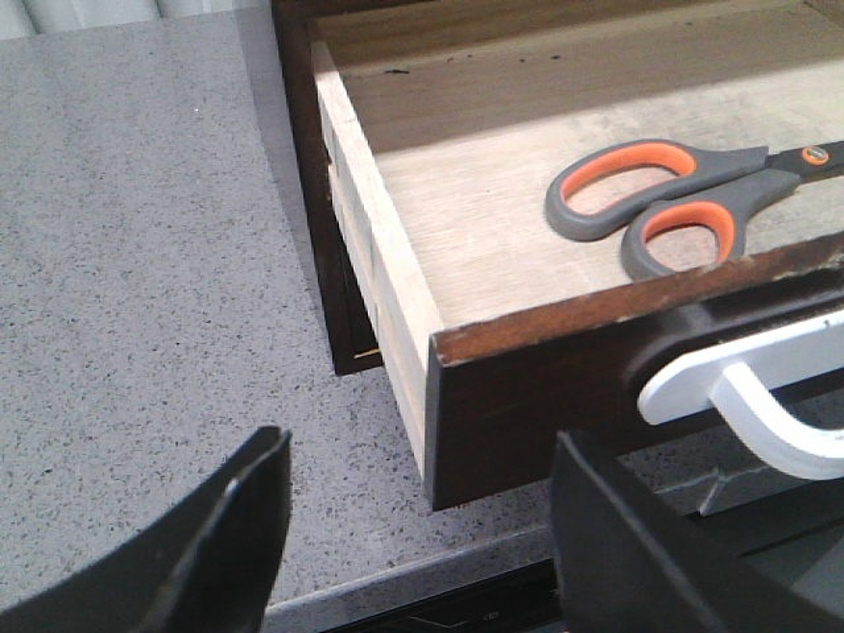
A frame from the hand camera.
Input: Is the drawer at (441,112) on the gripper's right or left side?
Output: right
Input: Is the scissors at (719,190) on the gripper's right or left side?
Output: right
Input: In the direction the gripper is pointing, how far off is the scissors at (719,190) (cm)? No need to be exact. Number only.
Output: 17
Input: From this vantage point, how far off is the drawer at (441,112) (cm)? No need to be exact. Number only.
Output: 32
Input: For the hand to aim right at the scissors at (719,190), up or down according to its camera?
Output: up
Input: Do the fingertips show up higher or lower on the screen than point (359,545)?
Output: higher
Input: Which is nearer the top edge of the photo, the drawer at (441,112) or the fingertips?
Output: the drawer at (441,112)
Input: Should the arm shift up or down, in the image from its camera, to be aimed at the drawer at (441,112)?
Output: up
